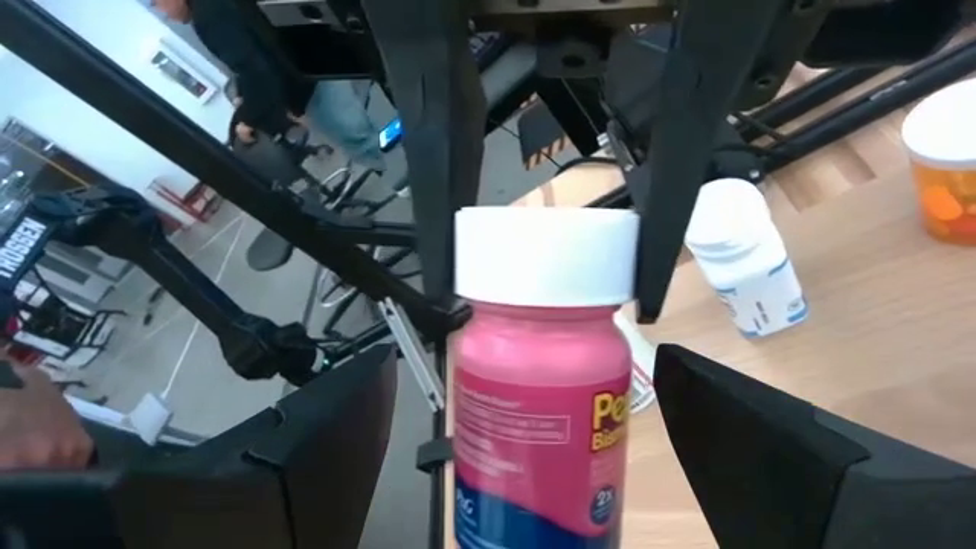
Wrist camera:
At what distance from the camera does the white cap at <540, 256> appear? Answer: Close to 8.8cm.
